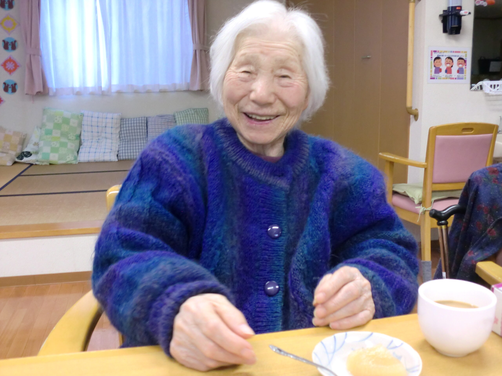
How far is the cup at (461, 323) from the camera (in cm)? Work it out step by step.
Edges: (417, 314), (494, 314)
Physical span ≈ 10.2 cm
Span in the image = 494 - 417 = 77 px
Focal length ≈ 510 px
Distance = focal length · physical span / span in the image = 510 · 10.2 / 77 = 67.6 cm
